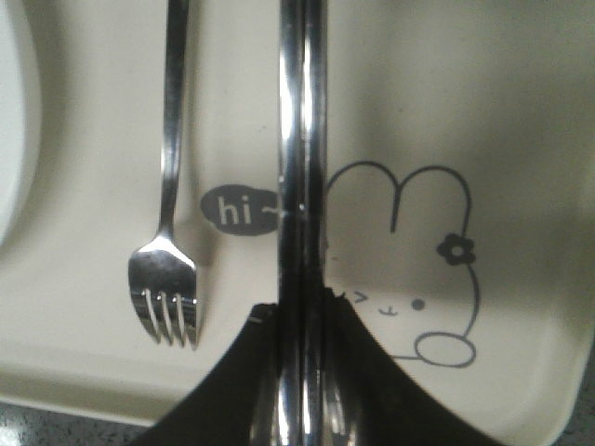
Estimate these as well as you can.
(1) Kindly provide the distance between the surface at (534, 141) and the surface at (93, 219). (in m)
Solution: 0.151 m
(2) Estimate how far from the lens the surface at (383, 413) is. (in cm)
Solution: 6.8 cm
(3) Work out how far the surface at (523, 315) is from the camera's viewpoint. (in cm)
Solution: 15.4 cm
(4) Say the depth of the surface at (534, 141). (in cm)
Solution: 13.9 cm
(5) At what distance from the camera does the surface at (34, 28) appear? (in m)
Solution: 0.151 m
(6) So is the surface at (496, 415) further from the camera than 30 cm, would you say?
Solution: no
